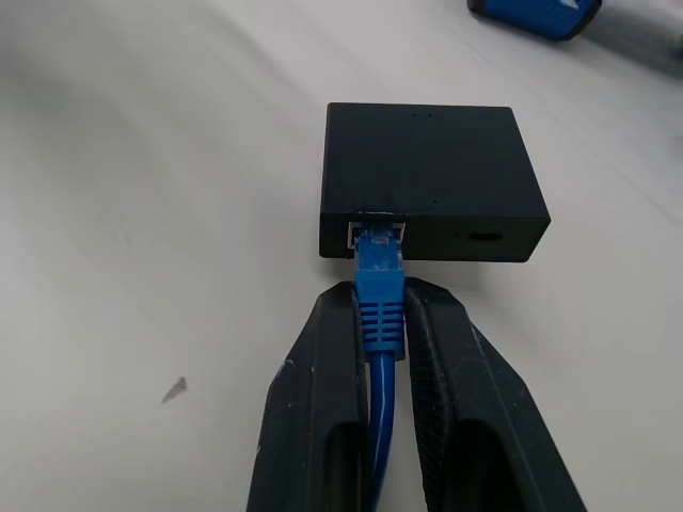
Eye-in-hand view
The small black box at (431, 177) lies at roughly 10.8 cm from the camera.
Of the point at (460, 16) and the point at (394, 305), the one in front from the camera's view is the point at (394, 305).
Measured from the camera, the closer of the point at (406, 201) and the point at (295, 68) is the point at (406, 201).
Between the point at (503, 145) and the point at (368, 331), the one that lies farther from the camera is the point at (503, 145).
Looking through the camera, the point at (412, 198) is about 10.3 cm away.
